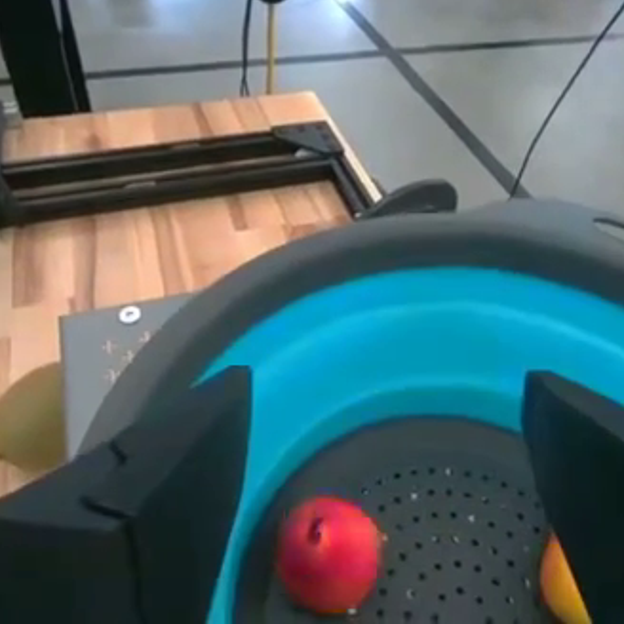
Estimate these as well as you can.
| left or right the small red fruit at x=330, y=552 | left |
